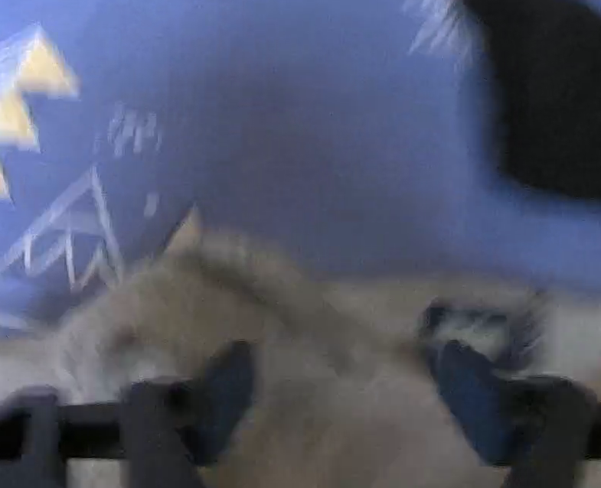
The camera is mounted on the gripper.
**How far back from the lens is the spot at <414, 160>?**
The depth is 31.1 centimeters.

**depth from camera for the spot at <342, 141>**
The depth is 30.9 centimeters.

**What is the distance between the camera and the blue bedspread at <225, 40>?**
Roughly 34.2 centimeters from the viewpoint.

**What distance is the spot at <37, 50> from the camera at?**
I'd say 30.9 centimeters.

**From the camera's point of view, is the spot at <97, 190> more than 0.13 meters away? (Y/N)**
Y.

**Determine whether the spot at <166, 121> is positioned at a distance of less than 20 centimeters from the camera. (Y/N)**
N.

